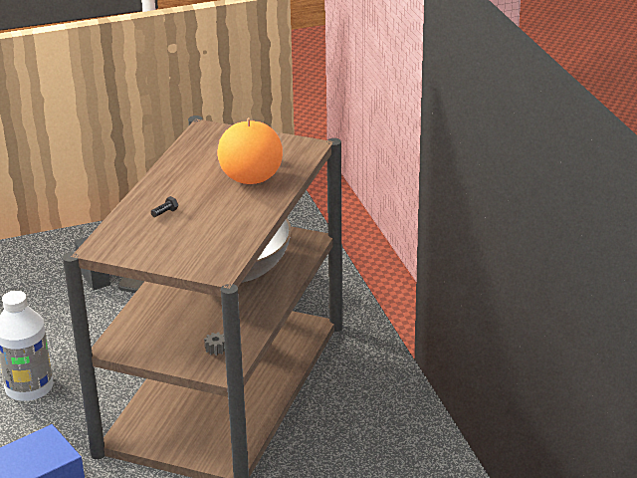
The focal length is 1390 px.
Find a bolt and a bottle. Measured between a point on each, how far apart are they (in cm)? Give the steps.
Bolt: at (165, 206), depth ≈ 164.5 cm
Bottle: at (23, 350), depth ≈ 178.9 cm
Offset across the image ≈ 27.0 cm
Depth offset = 178.9 - 164.5 = 14.4 cm
Distance = √(offset across the image² + depth offset²) = √(27.0² + 14.4²) = 30.6 cm
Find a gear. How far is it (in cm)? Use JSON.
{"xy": [214, 344], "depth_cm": 165.0}
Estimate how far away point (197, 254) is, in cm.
157.8
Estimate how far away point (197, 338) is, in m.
1.684
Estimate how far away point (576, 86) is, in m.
1.774
